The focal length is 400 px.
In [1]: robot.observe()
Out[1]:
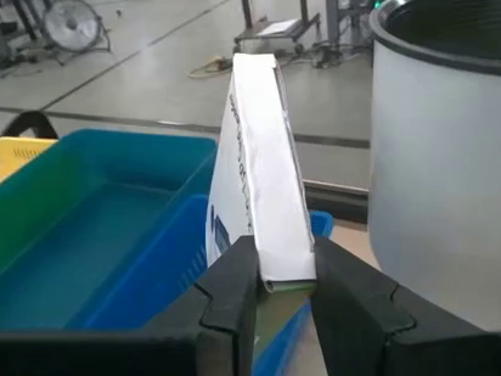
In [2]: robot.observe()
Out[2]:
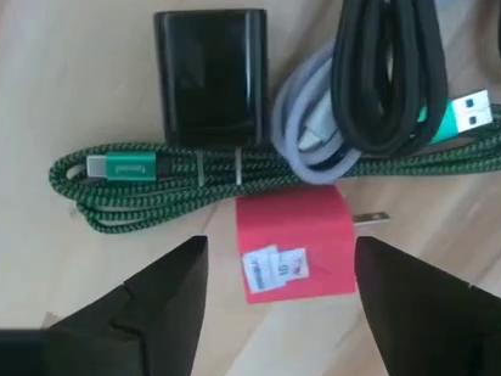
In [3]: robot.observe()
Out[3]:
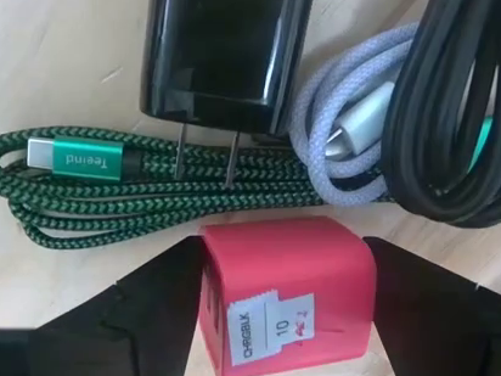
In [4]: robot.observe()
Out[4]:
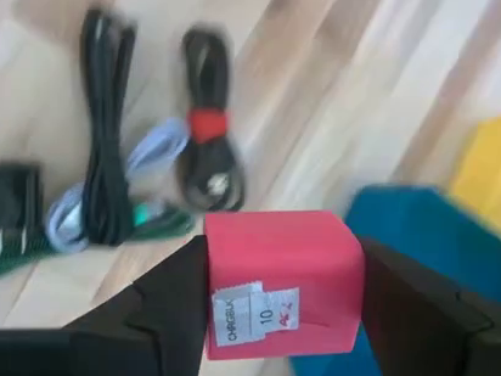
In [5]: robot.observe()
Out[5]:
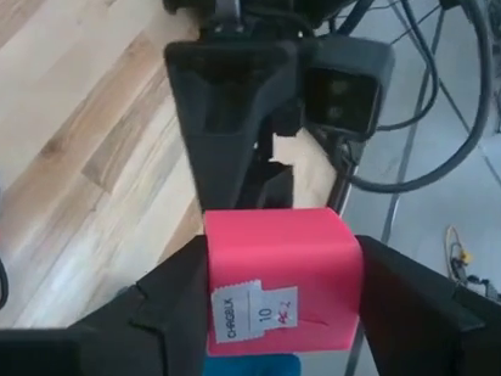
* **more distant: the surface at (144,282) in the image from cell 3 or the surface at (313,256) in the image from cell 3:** The surface at (313,256) in the image from cell 3
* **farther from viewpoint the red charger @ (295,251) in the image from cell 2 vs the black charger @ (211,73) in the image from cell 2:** The red charger
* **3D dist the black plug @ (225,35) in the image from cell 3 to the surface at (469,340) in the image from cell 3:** 0.2 feet
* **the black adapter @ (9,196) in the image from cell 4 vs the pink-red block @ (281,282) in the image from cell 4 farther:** The black adapter
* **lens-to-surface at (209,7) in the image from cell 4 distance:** 0.9 feet
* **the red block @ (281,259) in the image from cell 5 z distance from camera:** 0.3 feet
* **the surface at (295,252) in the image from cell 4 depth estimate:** 0.3 feet
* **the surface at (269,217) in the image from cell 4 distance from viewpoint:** 0.4 feet
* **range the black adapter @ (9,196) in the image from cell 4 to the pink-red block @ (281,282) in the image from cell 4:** 0.7 feet
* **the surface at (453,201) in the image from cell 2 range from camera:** 0.5 feet
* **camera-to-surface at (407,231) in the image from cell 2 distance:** 0.6 feet
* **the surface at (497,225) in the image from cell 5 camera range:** 12.0 feet
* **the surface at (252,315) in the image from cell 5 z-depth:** 0.3 feet
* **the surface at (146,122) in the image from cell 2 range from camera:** 0.5 feet
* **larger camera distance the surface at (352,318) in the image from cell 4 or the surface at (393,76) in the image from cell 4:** The surface at (393,76) in the image from cell 4
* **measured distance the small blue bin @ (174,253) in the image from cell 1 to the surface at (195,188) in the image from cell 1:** 0.2 feet
